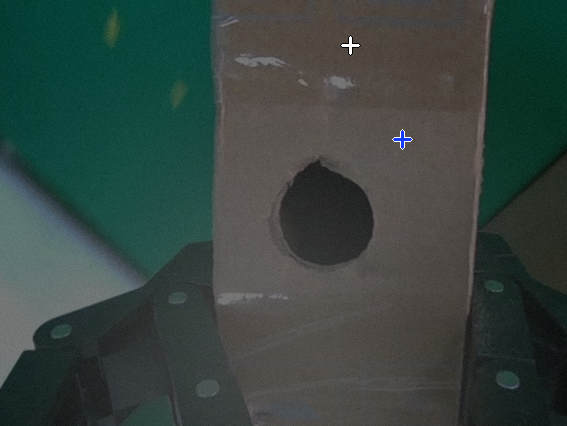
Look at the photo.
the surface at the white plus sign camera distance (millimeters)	107
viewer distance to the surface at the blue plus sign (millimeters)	109
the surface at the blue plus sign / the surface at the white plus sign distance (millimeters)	20
